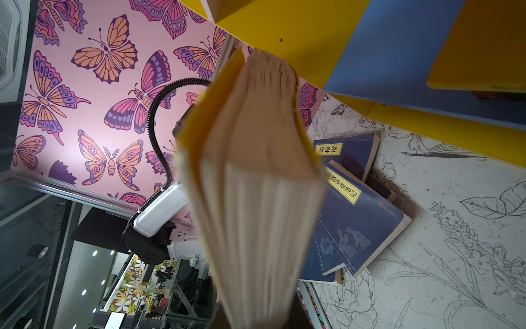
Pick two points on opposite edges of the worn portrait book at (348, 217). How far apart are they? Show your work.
Physical span ≈ 16.1 cm
Opposite edges: (323, 251), (371, 188)
Apparent span = sqrt((371 - 323)^2 + (251 - 188)^2) = 79 px
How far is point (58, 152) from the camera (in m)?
0.684
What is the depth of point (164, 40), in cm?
62.7
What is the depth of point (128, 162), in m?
0.730
